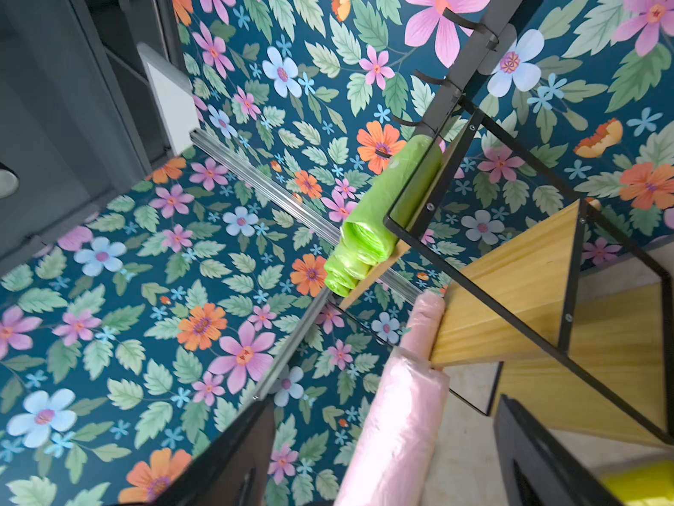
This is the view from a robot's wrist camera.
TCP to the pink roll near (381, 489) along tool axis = 5.2 cm
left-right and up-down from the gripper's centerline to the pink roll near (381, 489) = right by 0.2 cm; down by 15.0 cm
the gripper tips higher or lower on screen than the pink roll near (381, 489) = higher
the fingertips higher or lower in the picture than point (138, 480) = higher
